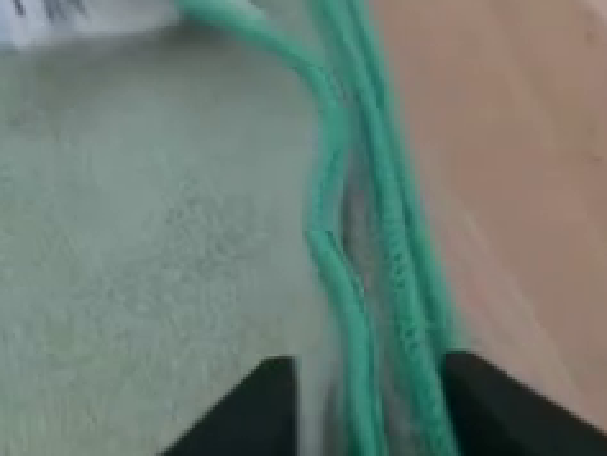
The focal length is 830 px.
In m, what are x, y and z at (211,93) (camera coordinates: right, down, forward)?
(-0.018, -0.026, 0.165)

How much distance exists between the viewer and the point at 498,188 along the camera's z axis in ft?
0.520

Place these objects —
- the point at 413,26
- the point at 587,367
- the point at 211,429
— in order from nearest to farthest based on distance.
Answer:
the point at 211,429
the point at 587,367
the point at 413,26

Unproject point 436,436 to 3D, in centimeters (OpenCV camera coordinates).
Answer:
(1.9, 3.0, 12.0)

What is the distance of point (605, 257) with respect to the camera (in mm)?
146

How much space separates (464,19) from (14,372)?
12.1 cm

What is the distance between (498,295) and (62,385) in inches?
2.95

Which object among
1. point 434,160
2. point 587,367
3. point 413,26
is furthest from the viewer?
point 413,26

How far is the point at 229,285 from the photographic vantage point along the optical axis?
5.52 inches

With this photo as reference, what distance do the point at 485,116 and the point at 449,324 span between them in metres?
0.053

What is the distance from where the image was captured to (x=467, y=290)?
14.6 cm

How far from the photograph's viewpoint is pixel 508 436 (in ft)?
0.268

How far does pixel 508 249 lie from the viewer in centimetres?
15.0

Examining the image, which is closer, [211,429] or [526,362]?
[211,429]

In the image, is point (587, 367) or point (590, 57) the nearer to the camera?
point (587, 367)

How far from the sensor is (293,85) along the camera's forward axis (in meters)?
0.164

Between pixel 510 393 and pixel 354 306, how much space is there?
4.2 centimetres

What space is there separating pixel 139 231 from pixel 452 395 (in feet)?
0.229

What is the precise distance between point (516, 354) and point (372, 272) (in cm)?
2.7

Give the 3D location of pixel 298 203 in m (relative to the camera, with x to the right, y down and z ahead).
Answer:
(-0.001, -0.004, 0.148)

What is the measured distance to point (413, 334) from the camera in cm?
12.8

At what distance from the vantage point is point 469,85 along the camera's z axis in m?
0.175
